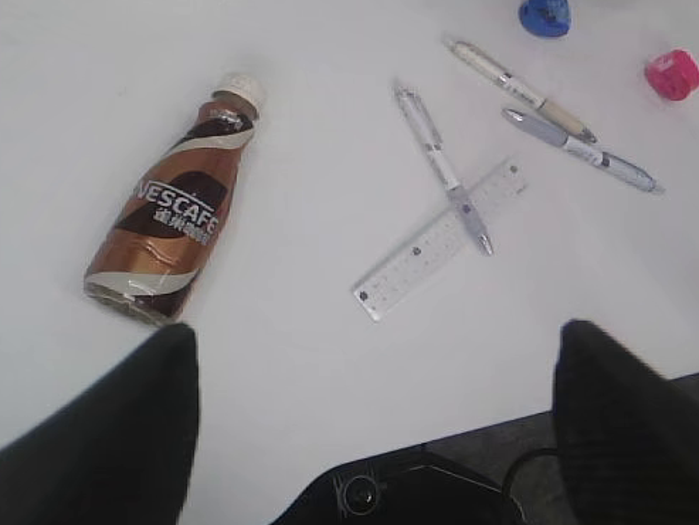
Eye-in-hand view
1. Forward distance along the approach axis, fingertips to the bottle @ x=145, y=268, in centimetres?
24.1 cm.
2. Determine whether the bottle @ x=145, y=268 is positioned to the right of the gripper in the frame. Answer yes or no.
No.
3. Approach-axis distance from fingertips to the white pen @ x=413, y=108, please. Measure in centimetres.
40.5 cm.
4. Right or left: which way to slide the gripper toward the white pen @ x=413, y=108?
Right.
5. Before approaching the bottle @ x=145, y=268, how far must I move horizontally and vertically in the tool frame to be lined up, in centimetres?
Left 12.5 cm; down 10.7 cm.
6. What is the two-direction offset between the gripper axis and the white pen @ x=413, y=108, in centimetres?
Right 3.0 cm; down 5.9 cm.
